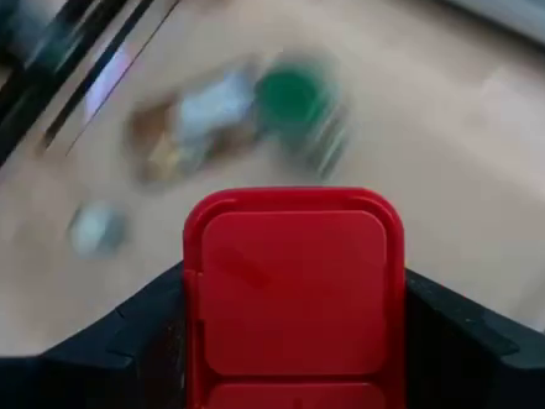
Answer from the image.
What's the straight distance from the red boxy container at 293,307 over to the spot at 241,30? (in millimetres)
Approximately 518mm.
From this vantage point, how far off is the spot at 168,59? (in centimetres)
Approximately 54.9cm.
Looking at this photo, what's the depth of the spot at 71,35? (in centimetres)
Approximately 57.5cm.
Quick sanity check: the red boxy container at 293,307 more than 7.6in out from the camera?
No.
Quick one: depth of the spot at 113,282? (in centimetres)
Approximately 50.8cm.
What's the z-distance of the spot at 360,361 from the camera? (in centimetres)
Approximately 8.2cm.
